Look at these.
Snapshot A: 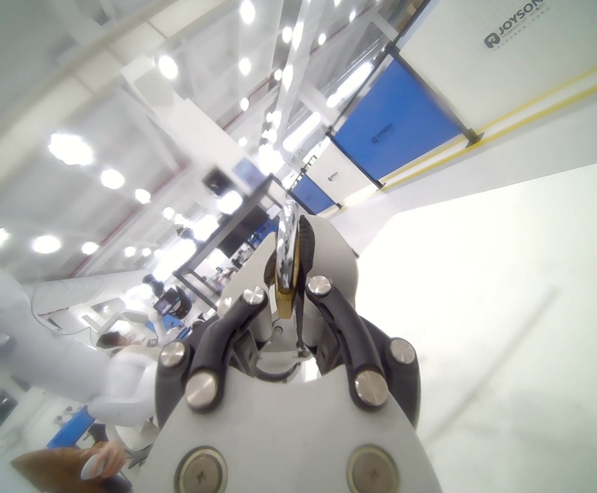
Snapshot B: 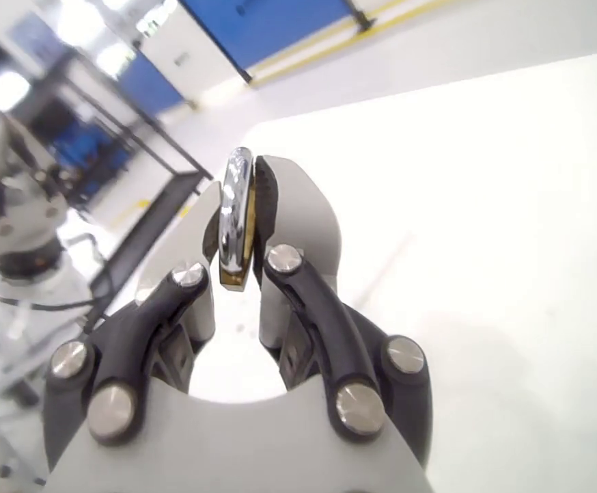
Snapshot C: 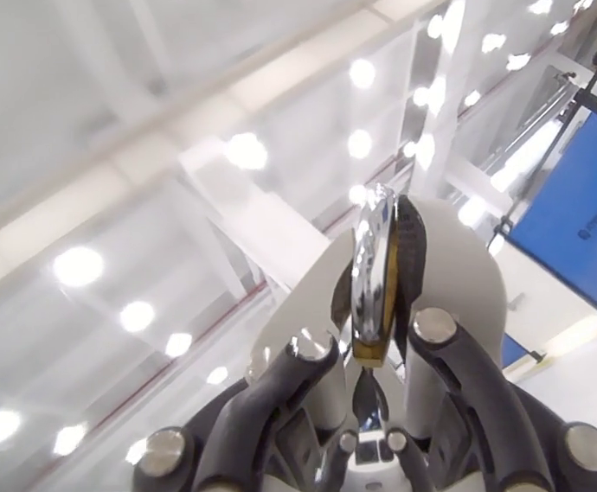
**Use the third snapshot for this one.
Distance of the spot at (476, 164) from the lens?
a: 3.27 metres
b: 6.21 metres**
b

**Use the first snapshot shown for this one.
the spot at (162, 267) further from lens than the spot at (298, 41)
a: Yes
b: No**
a

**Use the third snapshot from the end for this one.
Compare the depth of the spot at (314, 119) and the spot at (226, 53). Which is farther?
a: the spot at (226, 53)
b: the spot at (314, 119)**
b

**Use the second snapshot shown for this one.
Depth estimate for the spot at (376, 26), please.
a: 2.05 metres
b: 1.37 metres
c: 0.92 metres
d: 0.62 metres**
a

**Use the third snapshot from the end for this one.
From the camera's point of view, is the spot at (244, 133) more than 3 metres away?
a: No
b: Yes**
b

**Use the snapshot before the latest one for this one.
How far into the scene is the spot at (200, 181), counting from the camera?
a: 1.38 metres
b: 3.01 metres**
a

